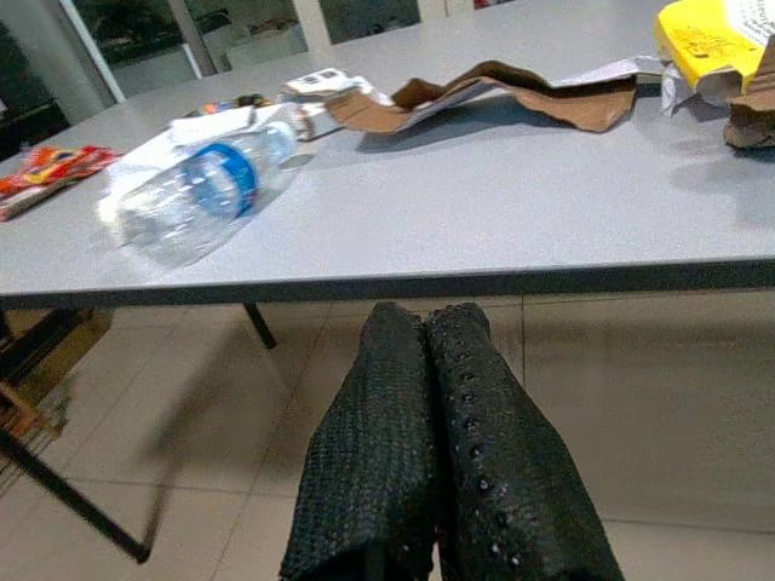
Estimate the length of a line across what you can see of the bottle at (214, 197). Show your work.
Real span ≈ 5.8 cm
Edges: (189, 156), (235, 229)
Apparent span = √((235 − 189)² + (229 − 156)²) = 86 px
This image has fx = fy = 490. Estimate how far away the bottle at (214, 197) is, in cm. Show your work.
Distance = focal length × real span ÷ apparent span = 490 × 5.8 ÷ 86 = 33.0 cm
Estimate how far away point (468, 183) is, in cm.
30.7
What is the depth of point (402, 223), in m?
0.291
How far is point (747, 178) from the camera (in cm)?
23.4
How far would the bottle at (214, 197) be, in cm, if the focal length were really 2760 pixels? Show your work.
Distance = focal length × real span ÷ apparent span = 2760 × 5.8 ÷ 86 = 186.1 cm
